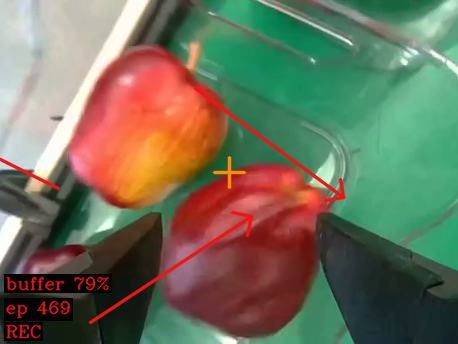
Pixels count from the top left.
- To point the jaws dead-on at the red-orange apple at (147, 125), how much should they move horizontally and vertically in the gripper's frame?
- I'd say 4.0 cm to the left and 2.9 cm up.
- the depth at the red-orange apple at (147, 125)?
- Approximately 13.8 cm.
